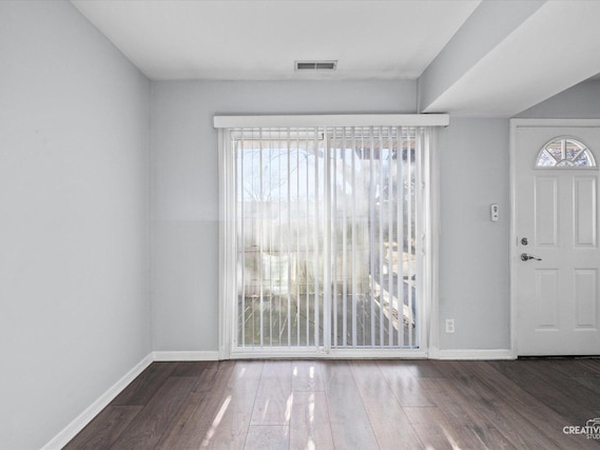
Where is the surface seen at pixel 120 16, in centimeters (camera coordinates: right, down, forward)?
(-116, -135, 246)

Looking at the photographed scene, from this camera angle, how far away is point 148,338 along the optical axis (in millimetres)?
3426

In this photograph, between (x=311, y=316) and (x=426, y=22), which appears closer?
(x=426, y=22)

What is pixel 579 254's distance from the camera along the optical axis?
347 centimetres

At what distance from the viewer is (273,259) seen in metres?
3.50

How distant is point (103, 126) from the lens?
2672 millimetres

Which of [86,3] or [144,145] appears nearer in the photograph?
[86,3]

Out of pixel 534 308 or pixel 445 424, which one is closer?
pixel 445 424

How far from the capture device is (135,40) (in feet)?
9.15

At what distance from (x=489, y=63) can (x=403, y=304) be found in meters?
2.09

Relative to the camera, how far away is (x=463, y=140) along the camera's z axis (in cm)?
347

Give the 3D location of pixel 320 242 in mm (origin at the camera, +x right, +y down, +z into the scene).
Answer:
(188, 167, 3531)

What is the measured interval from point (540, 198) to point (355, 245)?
1763mm

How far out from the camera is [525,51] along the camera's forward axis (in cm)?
214

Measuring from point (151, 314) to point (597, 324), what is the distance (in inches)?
162

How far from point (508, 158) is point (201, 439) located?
335 centimetres

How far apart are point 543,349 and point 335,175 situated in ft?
8.22

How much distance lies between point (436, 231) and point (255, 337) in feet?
6.32

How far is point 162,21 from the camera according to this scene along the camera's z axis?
8.28 ft

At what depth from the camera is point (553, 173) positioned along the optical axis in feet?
11.4

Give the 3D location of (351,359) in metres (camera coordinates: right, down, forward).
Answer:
(0.47, 1.23, 3.45)
